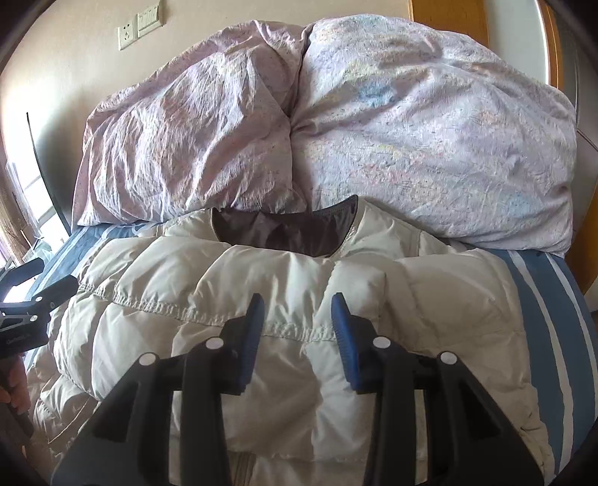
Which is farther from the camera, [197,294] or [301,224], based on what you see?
[301,224]

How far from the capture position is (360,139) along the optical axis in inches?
10.50

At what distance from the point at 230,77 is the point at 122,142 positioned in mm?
244

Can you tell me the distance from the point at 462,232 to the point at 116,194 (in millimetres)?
579

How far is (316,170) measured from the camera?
29.8 cm

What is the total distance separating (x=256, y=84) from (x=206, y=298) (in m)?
0.272

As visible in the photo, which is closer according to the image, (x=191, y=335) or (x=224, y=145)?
(x=191, y=335)

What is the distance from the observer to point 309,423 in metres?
0.102

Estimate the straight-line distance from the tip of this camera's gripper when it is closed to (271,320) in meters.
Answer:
0.028

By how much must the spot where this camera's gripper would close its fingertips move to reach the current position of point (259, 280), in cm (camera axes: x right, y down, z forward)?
(-2.9, -1.0, 3.4)

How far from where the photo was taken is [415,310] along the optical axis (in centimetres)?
16.5

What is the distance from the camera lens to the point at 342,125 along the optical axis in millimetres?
282

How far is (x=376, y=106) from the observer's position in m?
0.253

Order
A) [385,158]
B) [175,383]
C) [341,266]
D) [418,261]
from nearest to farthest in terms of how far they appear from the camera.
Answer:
[175,383] → [341,266] → [418,261] → [385,158]

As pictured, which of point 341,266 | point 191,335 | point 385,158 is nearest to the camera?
point 191,335

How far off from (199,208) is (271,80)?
0.215 m

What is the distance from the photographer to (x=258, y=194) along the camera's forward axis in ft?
0.977

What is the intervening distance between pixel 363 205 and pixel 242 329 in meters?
0.222

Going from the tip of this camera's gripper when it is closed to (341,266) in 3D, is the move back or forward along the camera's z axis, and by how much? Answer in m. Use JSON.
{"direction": "forward", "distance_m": 0.033}

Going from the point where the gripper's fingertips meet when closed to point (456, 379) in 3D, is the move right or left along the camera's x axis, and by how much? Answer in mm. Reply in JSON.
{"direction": "right", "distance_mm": 52}

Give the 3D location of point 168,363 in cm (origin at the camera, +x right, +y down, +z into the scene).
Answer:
(-4.9, 4.5, 6.8)

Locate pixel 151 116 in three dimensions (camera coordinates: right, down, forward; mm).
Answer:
(-247, -216, 285)

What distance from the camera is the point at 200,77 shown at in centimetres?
26.6

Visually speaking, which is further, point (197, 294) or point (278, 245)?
point (278, 245)

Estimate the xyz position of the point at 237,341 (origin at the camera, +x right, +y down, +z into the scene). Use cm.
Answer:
(-2.3, 3.7, 7.9)

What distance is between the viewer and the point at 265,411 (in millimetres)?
104

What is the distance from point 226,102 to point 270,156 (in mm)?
107
